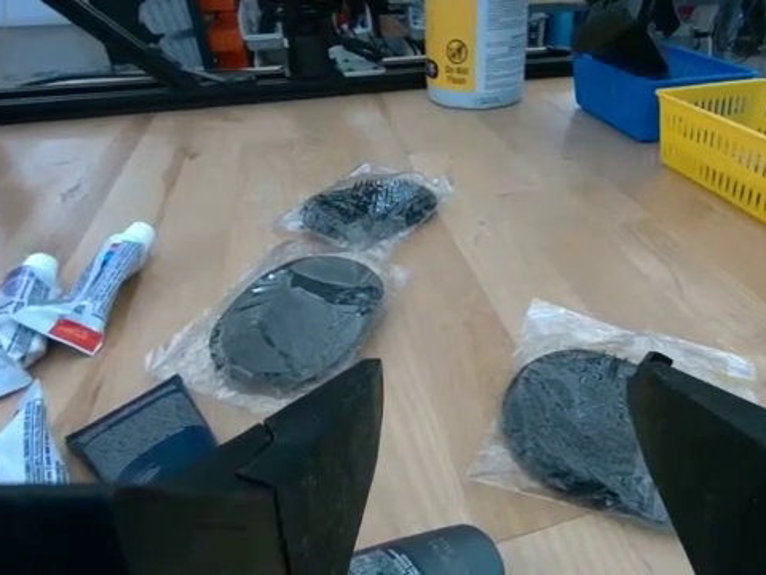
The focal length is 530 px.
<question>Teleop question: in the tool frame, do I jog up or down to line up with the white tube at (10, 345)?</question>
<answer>down</answer>
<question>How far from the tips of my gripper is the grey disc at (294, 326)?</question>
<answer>169 mm</answer>
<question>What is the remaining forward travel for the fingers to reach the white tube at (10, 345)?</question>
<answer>114 mm</answer>
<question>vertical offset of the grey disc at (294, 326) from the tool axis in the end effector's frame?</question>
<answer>down by 50 mm</answer>
